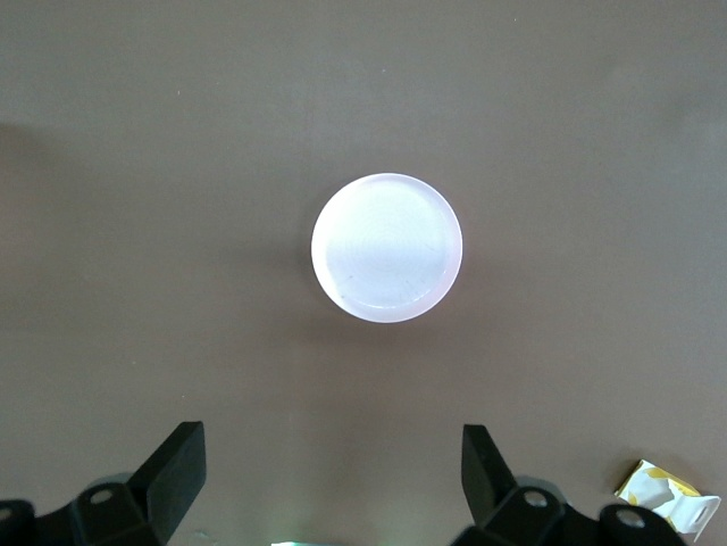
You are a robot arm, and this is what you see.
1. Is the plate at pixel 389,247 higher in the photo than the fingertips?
yes
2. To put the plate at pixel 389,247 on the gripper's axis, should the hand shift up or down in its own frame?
up
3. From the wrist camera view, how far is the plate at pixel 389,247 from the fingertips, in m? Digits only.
0.403
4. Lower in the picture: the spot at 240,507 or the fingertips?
the spot at 240,507
